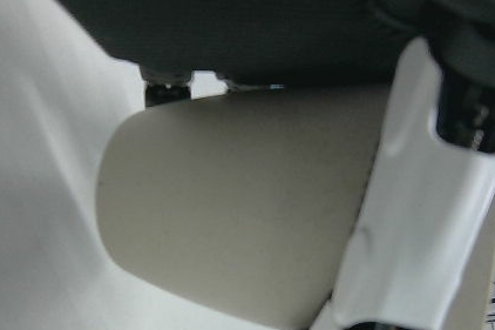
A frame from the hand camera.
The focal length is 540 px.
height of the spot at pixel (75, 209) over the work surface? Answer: about 0.0 cm
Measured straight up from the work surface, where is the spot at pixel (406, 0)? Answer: about 13.2 cm
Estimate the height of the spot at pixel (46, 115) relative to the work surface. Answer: about 0.0 cm
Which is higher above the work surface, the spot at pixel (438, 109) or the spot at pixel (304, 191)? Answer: the spot at pixel (438, 109)
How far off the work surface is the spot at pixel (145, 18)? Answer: about 9.3 cm
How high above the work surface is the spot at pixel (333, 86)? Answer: about 11.9 cm
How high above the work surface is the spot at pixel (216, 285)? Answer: about 8.5 cm
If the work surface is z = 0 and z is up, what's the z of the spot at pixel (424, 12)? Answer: about 13.4 cm
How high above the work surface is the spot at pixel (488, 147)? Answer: about 14.0 cm
